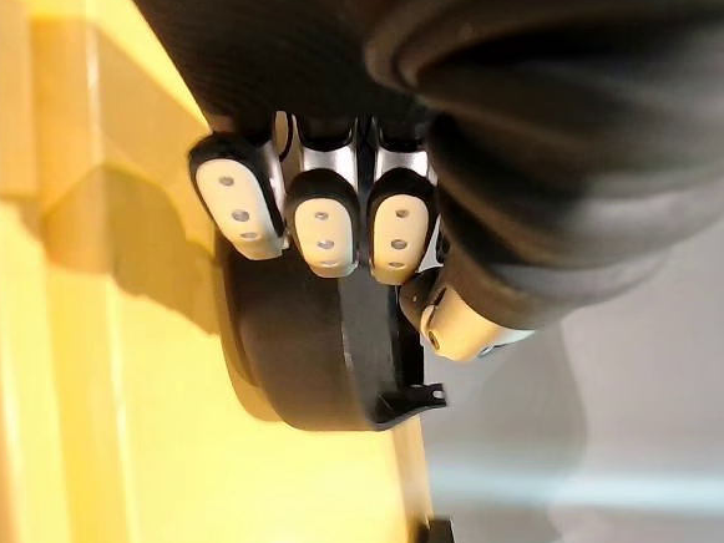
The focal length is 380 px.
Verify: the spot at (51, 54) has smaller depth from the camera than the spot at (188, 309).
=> Yes
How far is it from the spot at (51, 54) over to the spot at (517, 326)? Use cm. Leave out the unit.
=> 12.2
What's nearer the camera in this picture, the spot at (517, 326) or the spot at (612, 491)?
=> spot at (517, 326)
